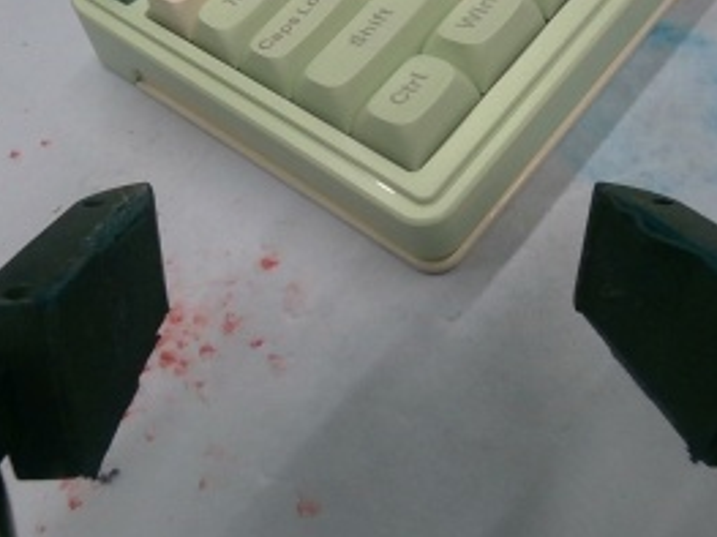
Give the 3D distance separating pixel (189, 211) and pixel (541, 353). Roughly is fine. 4 inches
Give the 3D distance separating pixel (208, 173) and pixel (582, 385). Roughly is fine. 4 inches
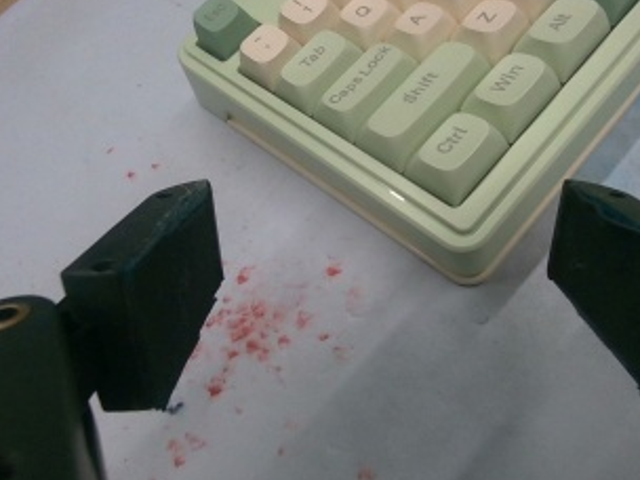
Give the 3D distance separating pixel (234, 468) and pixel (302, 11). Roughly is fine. 6 inches
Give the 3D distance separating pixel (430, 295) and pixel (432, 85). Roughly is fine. 2 inches
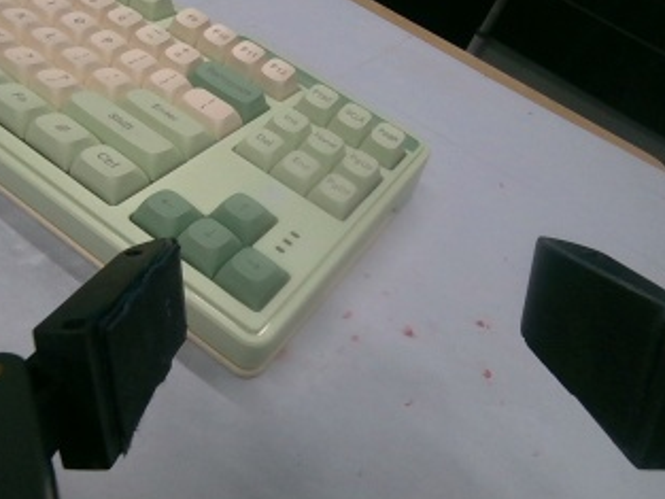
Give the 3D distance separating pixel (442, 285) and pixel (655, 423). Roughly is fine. 6 inches
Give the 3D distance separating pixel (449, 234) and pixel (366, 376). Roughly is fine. 4 inches
